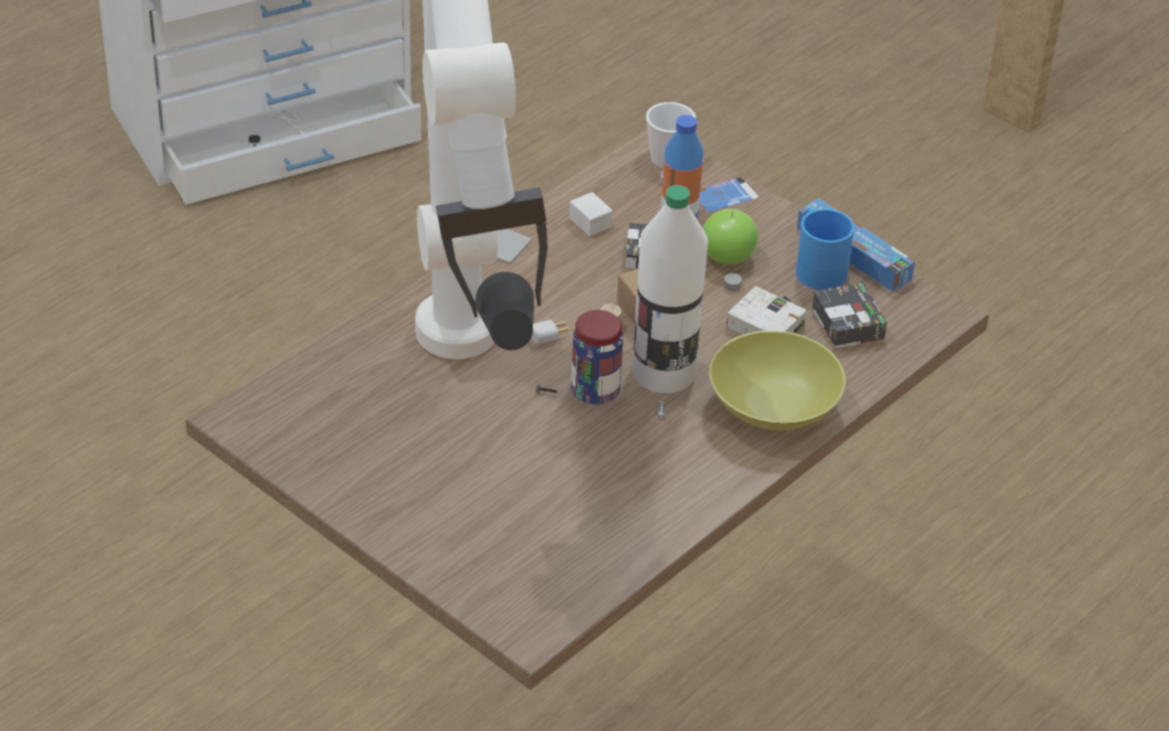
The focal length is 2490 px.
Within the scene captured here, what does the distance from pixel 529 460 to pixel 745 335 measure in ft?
1.175

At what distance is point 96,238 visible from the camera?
16.560 feet

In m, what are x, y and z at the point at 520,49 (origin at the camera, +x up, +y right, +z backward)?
(0.710, -0.145, -5.594)

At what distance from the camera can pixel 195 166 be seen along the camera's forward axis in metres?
5.064

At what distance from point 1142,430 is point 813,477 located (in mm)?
657

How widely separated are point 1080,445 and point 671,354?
1.603 meters

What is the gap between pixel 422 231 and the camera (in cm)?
332.0

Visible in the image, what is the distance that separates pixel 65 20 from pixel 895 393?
2844 mm

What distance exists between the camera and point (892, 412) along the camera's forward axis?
4.747 m

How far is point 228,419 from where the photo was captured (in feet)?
10.854

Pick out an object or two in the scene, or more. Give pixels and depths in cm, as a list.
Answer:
- mug (824, 248): 350.0 cm
- bowl (776, 379): 339.9 cm

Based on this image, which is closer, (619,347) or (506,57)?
(506,57)

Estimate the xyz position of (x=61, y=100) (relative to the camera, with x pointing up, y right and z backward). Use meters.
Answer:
(0.573, -1.134, -5.389)

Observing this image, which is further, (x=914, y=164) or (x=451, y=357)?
(x=914, y=164)

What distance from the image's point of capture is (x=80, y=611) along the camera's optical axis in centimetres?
429.6

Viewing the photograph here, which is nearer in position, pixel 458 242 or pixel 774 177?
pixel 458 242

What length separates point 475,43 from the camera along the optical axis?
9.472ft

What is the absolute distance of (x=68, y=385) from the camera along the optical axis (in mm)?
4720
